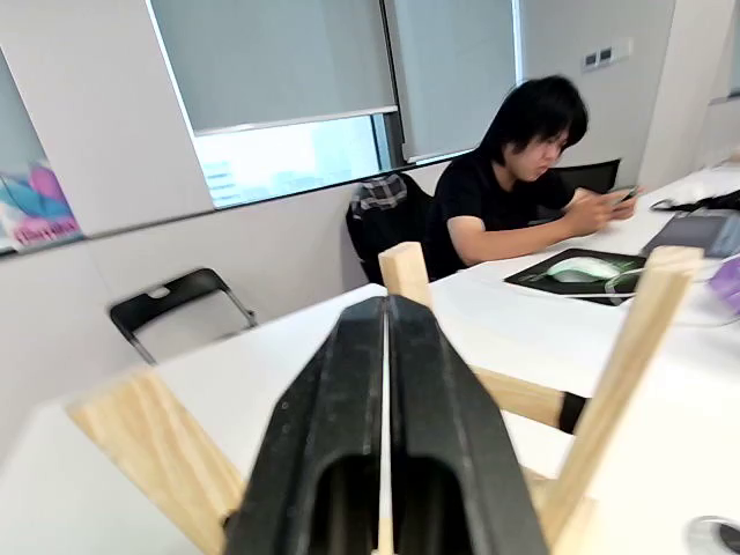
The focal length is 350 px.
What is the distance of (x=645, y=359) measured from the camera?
126 millimetres

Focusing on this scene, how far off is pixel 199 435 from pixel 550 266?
2.317 feet

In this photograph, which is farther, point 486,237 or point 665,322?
point 486,237

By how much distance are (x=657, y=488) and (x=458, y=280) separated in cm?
51.9

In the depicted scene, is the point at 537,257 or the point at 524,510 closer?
the point at 524,510

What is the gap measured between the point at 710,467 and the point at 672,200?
2.971 feet

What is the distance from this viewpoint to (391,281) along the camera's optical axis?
0.166 m

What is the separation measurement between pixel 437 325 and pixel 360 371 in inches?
0.84

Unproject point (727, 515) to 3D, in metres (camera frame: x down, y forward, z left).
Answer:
(0.158, 0.243, -0.255)

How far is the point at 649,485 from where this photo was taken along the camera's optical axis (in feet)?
0.918

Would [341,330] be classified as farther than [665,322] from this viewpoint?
No

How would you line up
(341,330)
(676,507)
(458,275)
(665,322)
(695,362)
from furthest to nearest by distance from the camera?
(458,275), (695,362), (676,507), (665,322), (341,330)

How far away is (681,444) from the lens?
0.305 meters

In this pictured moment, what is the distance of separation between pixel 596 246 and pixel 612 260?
0.099 meters

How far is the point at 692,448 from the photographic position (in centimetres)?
30.0

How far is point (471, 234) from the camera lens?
84.2 centimetres

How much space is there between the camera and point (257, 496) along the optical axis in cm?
5.3

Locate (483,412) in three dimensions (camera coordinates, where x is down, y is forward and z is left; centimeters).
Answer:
(2.0, 6.1, -1.9)

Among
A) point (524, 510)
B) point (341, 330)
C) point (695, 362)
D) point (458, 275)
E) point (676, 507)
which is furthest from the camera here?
point (458, 275)

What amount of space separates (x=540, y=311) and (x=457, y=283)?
20.4 centimetres

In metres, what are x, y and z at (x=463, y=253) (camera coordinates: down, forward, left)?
(-0.103, 0.860, -0.218)

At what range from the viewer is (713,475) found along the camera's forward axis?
0.273 metres

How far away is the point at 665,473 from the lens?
0.935 feet
